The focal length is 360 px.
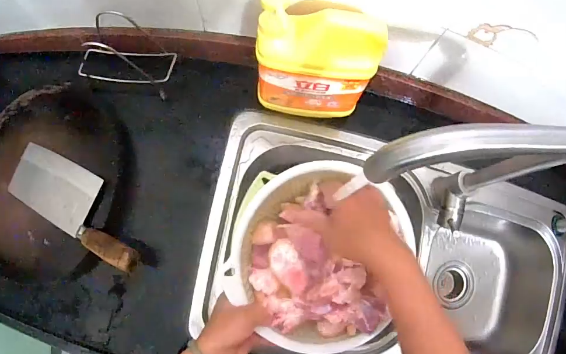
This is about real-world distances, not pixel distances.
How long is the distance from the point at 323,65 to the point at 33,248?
0.517 metres

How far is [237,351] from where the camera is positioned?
0.354 metres

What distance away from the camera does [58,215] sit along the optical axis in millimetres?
475

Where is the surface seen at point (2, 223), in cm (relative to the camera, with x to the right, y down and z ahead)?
(-48.7, 5.2, 47.6)

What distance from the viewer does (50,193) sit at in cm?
48.0

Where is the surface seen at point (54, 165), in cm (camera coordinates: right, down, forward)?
(-36.3, -3.5, 48.8)

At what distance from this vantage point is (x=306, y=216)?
1.425ft

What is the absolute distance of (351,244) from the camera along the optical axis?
1.217 feet

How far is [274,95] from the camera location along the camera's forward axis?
1.642 ft

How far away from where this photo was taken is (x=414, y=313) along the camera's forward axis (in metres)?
0.304

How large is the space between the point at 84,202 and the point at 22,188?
14.2 centimetres

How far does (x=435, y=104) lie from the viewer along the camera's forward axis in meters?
0.556

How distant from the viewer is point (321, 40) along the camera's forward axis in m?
0.383

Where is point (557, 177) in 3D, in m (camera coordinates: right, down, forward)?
(0.540, -0.026, 0.558)
